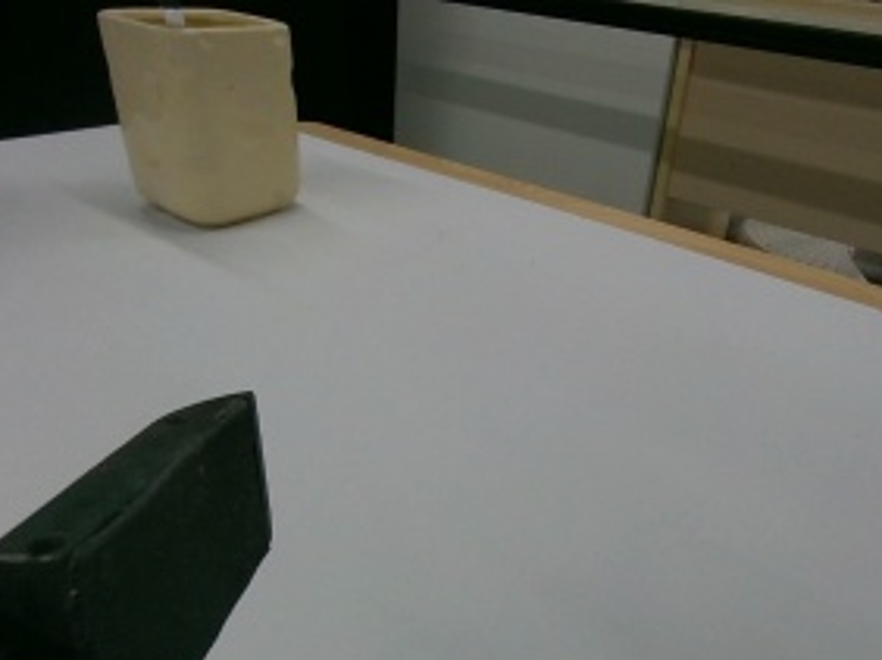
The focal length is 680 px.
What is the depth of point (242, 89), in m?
0.379
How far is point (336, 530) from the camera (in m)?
0.212
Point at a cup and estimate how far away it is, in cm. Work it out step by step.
Position in the image: (204, 117)
Opposite edges: (119, 122), (296, 107)
Apparent span = sqrt((296 - 119)^2 + (122 - 107)^2) = 178 px
Physical span ≈ 10.2 cm
Depth = focal length * physical span / apparent span = 680 * 10.2 / 178 = 39.0 cm
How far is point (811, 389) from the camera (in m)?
0.307
